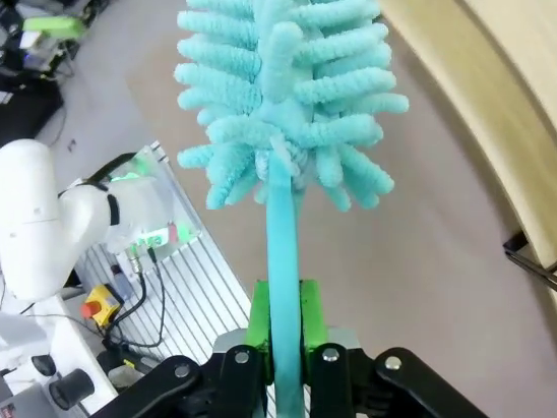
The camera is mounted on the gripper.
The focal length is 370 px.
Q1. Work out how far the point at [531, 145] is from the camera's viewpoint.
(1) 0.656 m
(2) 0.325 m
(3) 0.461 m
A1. (2) 0.325 m

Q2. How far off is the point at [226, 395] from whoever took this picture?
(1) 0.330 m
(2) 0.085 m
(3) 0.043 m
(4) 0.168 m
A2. (2) 0.085 m

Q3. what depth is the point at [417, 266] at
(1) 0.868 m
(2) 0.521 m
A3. (2) 0.521 m

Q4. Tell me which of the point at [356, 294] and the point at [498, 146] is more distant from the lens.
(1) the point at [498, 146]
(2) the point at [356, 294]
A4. (2) the point at [356, 294]

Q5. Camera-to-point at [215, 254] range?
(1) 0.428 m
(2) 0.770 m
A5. (2) 0.770 m

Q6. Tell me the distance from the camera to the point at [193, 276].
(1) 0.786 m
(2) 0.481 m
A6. (1) 0.786 m

